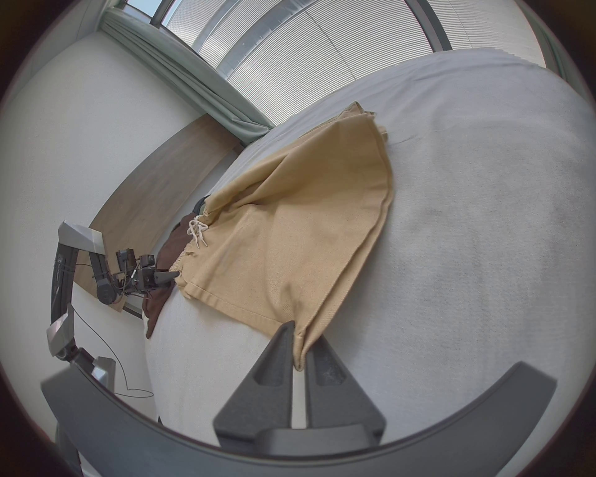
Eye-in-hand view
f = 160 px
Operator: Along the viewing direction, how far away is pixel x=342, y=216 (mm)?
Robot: 123 mm
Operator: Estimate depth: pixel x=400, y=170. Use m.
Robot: 0.120 m
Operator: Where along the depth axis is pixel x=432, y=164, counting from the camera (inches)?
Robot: 3.9 in
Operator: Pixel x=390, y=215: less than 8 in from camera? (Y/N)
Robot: Y
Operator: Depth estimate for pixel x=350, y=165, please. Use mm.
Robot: 129 mm
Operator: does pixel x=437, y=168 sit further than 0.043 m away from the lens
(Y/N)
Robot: Y
